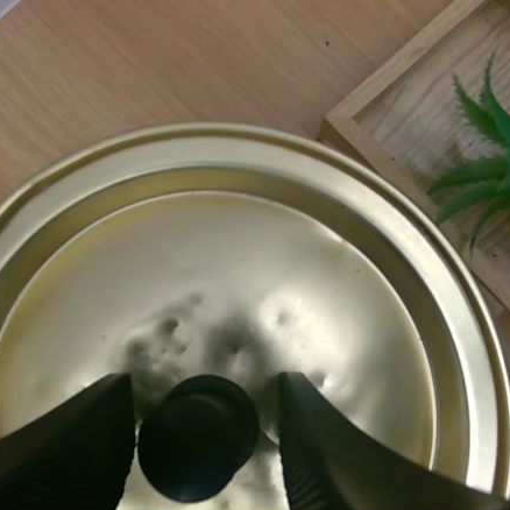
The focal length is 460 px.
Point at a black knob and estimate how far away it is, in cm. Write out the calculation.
Position in the image: (198, 436)
Edges: (152, 485), (245, 392)
Size in pixels = sqrt((245 - 152)**2 + (485 - 392)**2) = 132 px
Real size ~ 3.4 cm
Distance from the camera = focal length * real size / size in pixels = 460 * 3.4 / 132 = 11.8 cm
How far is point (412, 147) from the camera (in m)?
0.20
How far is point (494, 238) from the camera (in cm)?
19.2
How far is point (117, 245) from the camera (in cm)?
14.0
